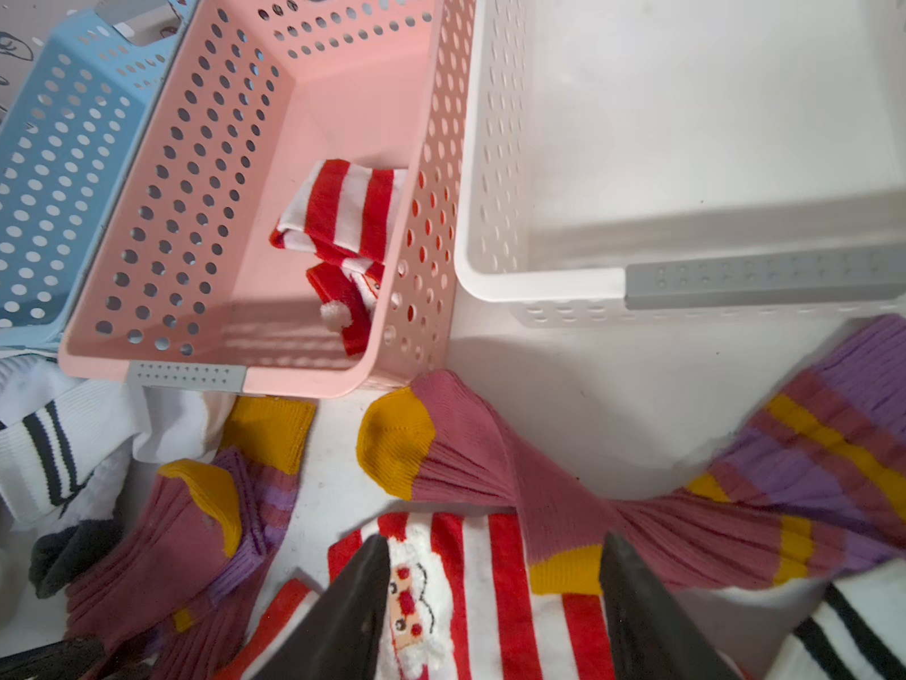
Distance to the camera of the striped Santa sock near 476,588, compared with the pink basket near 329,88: closer.
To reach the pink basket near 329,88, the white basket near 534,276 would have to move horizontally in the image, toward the left.
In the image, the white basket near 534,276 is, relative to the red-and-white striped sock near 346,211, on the right.
